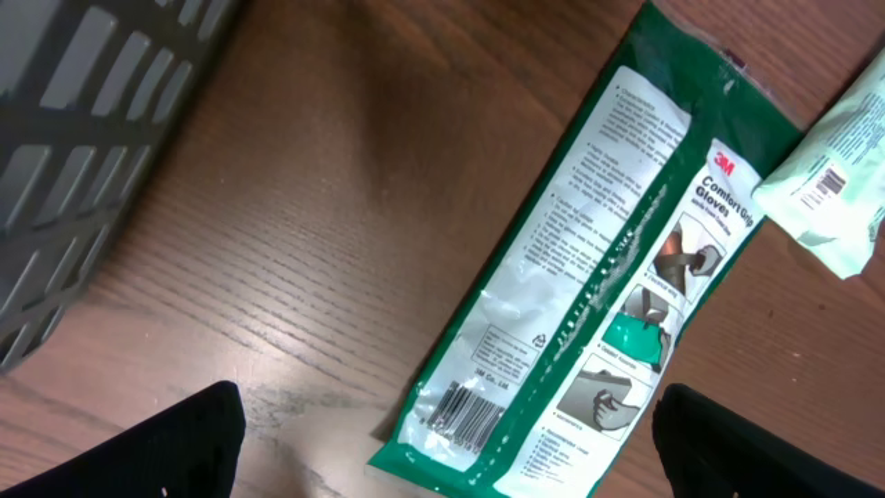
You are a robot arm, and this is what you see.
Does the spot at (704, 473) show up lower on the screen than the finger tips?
Yes.
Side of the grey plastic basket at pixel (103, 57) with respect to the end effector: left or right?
I'm going with left.
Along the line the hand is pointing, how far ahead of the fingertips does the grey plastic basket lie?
Still 5 centimeters.
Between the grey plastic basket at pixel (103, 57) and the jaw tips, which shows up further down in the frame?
In the frame, the jaw tips appear further down.
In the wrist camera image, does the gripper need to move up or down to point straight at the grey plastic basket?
Up from the camera's view.
